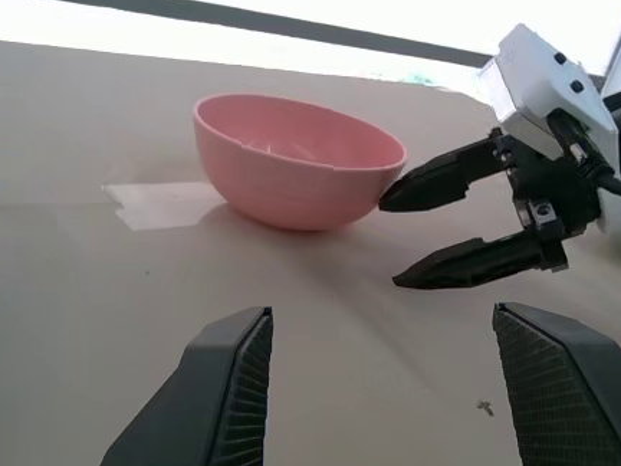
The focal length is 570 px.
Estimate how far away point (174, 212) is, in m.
0.36
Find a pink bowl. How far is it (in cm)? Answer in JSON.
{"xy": [302, 167], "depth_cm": 31.2}
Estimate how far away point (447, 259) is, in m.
0.31
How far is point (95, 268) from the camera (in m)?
0.29
